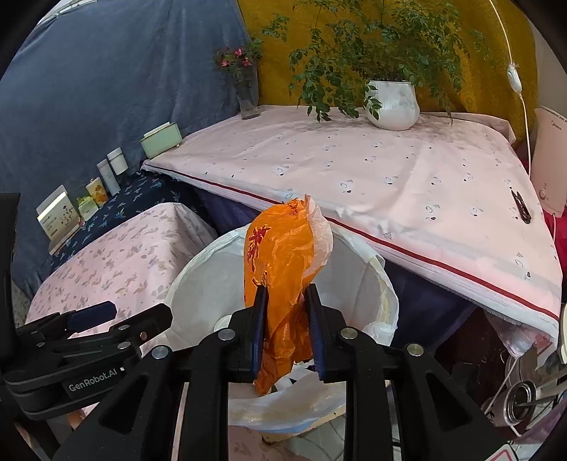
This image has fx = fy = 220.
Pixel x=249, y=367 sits 0.064 meters from the camera.
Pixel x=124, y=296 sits 0.266 meters from the camera.
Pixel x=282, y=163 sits 0.403 meters from the camera.
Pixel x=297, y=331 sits 0.103 meters from the camera.
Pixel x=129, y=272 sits 0.308 meters from the camera.
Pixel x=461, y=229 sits 0.190 meters from the camera.
